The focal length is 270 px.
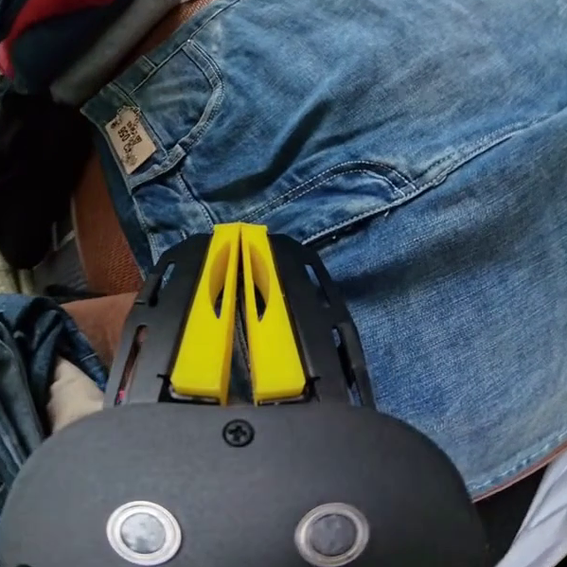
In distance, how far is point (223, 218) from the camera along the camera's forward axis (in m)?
0.200

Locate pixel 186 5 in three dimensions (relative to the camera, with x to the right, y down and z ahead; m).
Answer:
(-0.107, -0.335, 0.191)

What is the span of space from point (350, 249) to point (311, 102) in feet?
0.360

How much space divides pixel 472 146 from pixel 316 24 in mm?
162

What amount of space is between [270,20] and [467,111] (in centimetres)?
18.9

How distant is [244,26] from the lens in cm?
17.2

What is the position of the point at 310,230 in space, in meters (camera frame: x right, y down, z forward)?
(0.019, -0.034, 0.174)

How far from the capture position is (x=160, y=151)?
0.211 meters

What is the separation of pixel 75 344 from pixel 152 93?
10.89 inches

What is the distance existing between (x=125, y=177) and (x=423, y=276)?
0.900 feet

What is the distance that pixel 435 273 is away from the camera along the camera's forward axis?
154mm

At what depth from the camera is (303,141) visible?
0.174 meters

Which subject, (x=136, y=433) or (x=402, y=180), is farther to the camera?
(x=402, y=180)

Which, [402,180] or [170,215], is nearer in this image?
[402,180]

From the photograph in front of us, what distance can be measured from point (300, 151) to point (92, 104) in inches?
11.52

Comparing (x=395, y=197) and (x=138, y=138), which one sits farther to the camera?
(x=138, y=138)

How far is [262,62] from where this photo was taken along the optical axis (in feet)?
0.571

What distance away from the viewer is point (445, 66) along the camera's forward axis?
0.138 metres

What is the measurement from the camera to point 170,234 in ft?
0.685

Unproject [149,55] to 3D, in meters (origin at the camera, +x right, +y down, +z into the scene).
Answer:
(-0.151, -0.260, 0.205)

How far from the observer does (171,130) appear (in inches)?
8.20
